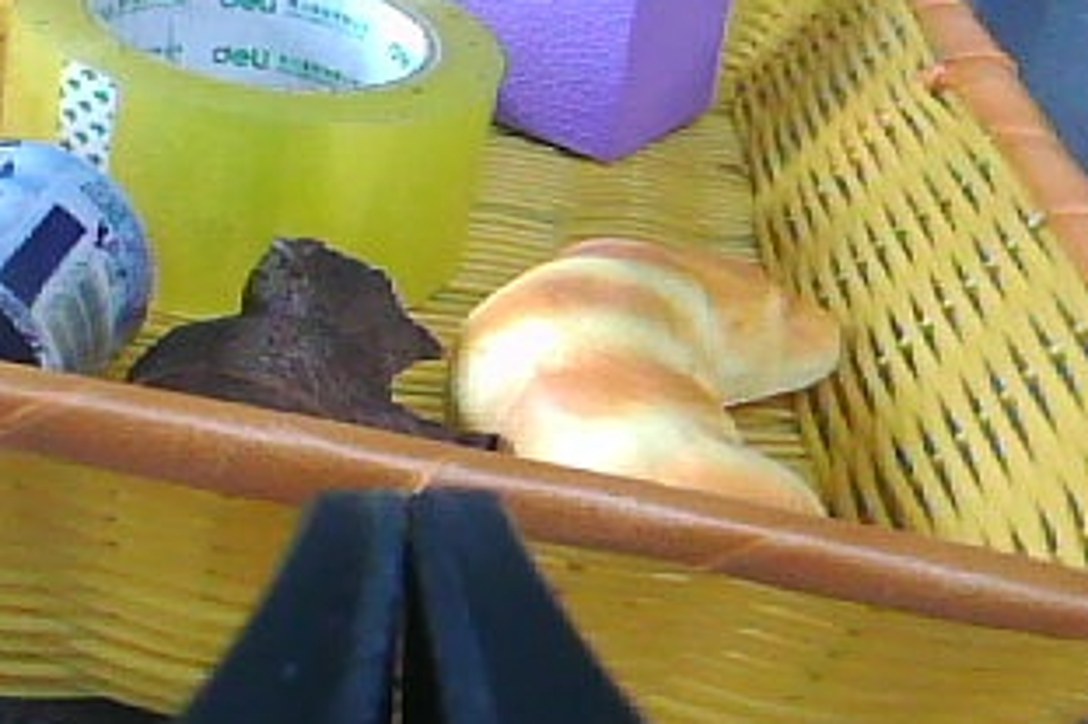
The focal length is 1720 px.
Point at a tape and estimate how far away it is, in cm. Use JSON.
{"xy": [267, 96], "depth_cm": 34.3}
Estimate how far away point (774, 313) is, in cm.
34.5
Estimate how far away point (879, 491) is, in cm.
31.8
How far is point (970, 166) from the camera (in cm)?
36.6
